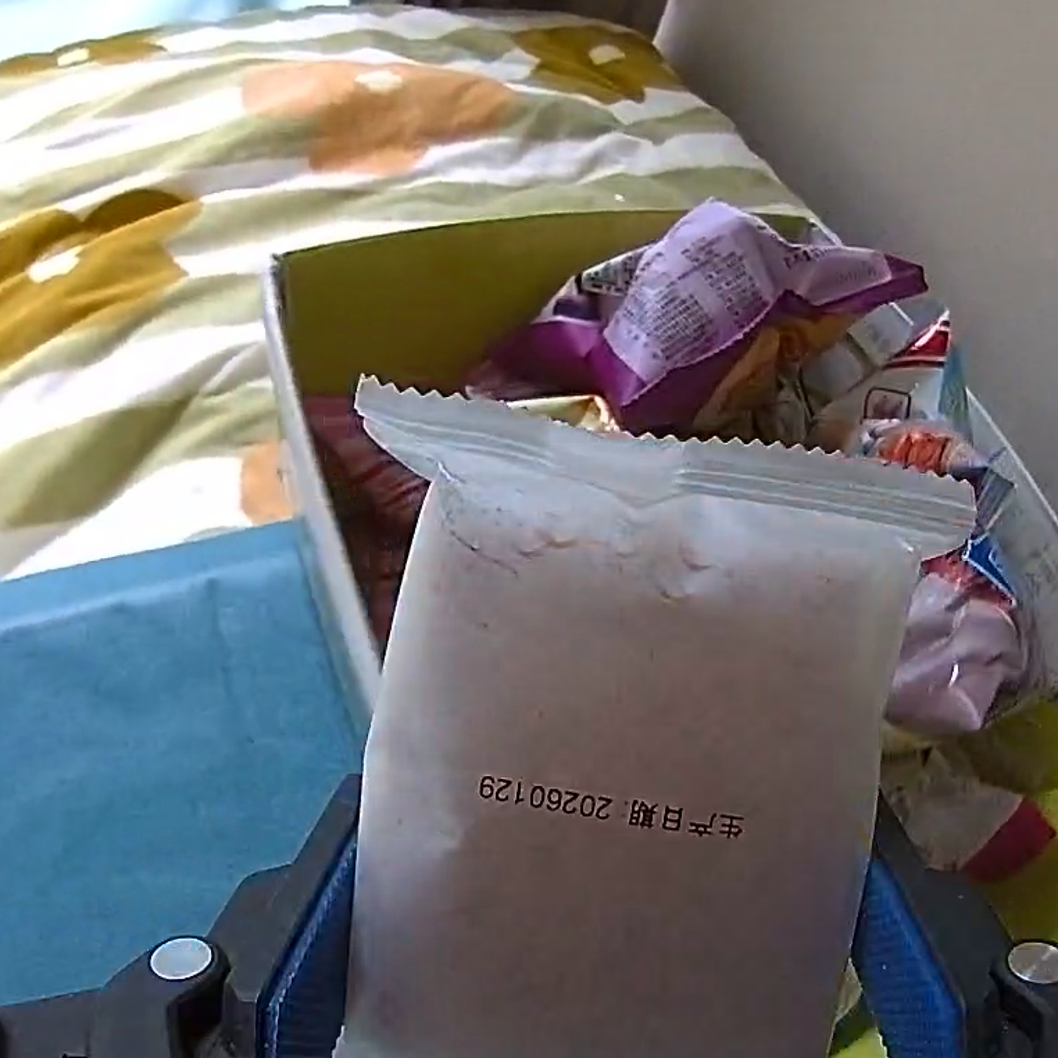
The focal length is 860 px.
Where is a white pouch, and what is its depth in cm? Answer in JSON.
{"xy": [622, 799], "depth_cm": 9.4}
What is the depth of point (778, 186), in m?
0.958
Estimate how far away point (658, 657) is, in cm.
9.7
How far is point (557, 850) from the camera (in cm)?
9.4
